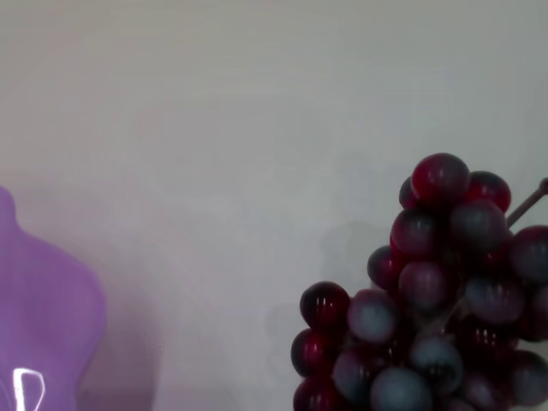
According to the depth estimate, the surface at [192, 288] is 239 mm from the camera.
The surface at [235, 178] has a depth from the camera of 268 mm.
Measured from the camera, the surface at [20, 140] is 303 mm away.
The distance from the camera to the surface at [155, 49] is 329 mm.
